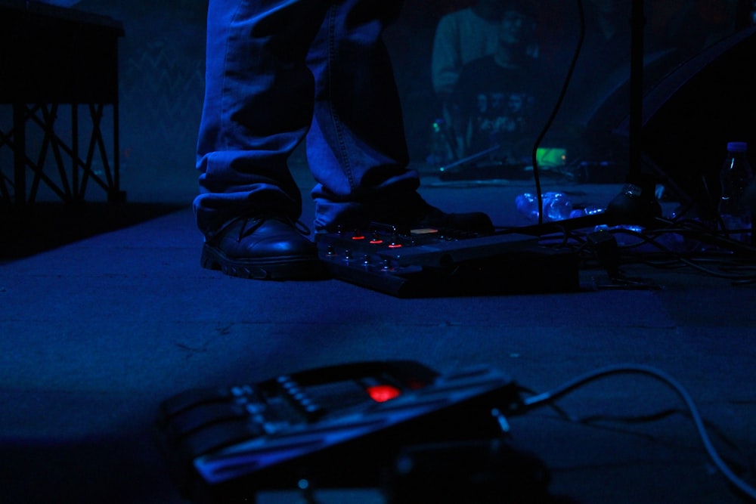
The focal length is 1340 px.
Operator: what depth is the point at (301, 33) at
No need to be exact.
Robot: 268 cm
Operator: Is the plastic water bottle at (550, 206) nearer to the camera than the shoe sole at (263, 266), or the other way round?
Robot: the shoe sole
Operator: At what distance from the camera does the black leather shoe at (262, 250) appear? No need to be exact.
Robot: 257 cm
